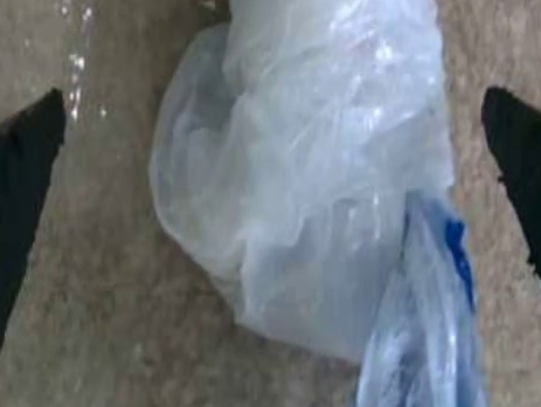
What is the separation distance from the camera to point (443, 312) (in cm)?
11.4

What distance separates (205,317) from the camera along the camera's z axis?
13.3cm

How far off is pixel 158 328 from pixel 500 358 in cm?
10.2

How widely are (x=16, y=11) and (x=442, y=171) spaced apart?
0.316 ft

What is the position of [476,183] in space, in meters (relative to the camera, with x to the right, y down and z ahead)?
(0.061, -0.005, 0.175)

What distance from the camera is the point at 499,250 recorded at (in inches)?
6.95

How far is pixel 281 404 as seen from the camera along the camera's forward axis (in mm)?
140

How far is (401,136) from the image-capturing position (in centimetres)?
11.6

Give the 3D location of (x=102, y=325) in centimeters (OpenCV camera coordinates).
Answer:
(-3.6, 2.0, 12.3)

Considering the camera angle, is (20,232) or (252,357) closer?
(20,232)

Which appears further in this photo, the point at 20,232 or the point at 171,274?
the point at 171,274

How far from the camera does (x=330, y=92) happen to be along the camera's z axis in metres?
0.109

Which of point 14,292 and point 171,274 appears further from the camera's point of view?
point 171,274

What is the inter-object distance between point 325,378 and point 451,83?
0.257 ft

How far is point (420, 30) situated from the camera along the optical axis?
0.121 m

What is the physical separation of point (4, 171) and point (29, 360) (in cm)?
3.6

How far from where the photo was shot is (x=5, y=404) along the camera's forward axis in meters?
0.113

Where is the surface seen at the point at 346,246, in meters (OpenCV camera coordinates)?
(0.015, 0.006, 0.113)

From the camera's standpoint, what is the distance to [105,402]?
0.399 ft

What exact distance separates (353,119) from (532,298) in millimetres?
99

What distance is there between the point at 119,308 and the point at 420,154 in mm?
69
